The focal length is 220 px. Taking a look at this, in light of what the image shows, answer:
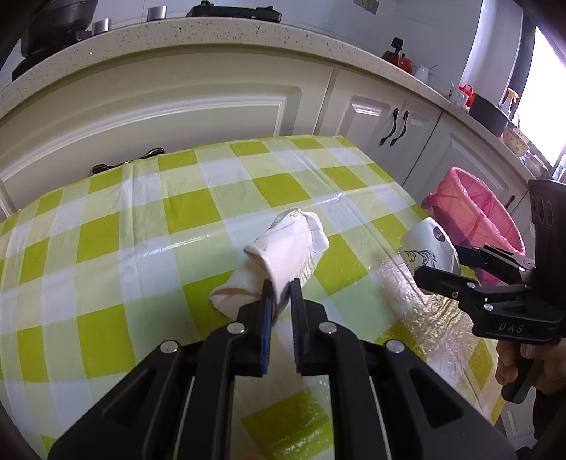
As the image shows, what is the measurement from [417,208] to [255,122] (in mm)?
316

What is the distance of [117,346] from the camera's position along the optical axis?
4.63 inches

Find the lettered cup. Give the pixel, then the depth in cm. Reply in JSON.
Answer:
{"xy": [429, 251], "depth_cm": 15.3}

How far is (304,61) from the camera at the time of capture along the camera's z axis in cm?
28.2

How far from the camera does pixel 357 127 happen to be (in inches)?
18.67

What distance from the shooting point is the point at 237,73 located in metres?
0.259

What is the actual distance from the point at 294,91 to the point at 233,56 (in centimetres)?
13.7

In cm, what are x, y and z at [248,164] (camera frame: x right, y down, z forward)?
(-4.7, -9.6, 29.3)

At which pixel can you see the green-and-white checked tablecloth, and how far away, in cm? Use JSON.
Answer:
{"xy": [141, 219], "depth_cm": 19.9}

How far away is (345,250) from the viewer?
0.226 meters

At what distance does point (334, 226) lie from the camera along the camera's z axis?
24.5 cm

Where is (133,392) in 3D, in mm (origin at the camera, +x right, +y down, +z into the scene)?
(-44, 47, 40)

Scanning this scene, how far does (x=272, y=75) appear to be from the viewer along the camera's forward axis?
0.939 feet

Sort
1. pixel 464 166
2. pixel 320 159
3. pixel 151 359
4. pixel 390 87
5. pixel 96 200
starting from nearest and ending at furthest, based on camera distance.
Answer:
pixel 151 359 → pixel 96 200 → pixel 320 159 → pixel 390 87 → pixel 464 166

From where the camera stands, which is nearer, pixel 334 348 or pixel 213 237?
pixel 334 348

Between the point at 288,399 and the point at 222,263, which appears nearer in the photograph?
the point at 288,399

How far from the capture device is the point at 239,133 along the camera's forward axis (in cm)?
34.8

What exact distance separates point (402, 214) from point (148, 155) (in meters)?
0.402

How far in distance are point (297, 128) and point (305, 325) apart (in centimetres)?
40.7
